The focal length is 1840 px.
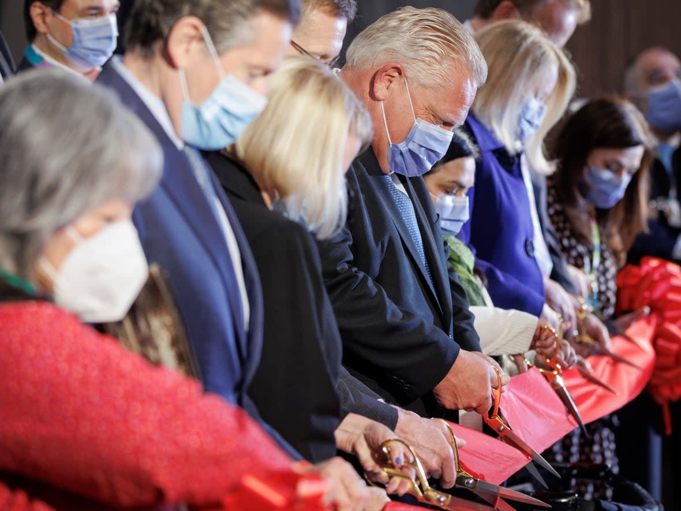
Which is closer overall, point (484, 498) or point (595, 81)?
point (484, 498)

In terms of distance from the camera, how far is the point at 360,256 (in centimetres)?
414

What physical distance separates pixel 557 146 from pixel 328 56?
9.81 feet

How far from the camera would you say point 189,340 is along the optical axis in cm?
274

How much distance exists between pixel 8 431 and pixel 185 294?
47 cm

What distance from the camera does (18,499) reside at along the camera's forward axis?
248 centimetres

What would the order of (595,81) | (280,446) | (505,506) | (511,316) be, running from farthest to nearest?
(595,81)
(511,316)
(505,506)
(280,446)

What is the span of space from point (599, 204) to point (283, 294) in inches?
170

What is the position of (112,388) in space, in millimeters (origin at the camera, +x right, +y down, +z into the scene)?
(-289, 168, 2326)

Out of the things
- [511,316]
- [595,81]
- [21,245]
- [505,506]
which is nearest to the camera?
[21,245]

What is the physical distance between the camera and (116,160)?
94.0 inches

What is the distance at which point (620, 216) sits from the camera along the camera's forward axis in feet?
24.8

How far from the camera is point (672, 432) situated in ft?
26.0

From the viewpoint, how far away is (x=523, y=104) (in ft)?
19.6

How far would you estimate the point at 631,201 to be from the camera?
7648mm

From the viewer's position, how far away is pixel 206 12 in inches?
112

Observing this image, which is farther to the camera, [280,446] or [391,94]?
[391,94]

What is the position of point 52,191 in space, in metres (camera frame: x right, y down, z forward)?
(-0.36, -0.08, 2.29)

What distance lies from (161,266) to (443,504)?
793mm

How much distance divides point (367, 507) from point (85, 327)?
908 mm

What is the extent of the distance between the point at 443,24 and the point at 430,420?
112cm

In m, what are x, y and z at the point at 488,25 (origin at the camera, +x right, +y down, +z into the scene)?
(0.51, -0.79, 6.34)
